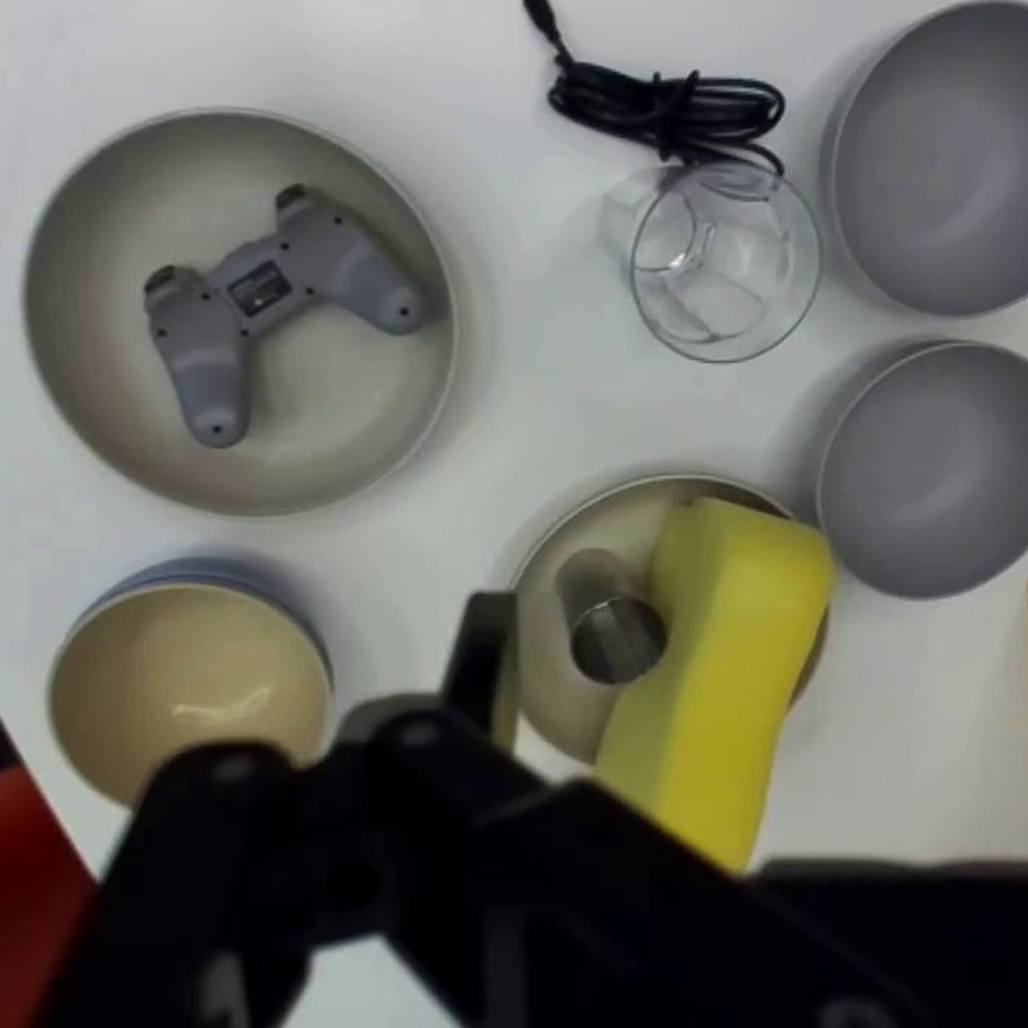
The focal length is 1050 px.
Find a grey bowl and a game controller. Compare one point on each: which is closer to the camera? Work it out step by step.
Grey bowl: pixel (973, 137), depth ≈ 63.8 cm
Game controller: pixel (319, 261), depth ≈ 55.5 cm
Depths: 55.5 < 63.8
Answer: game controller
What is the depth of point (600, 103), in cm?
57.7
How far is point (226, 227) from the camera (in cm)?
57.1
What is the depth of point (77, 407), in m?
0.560
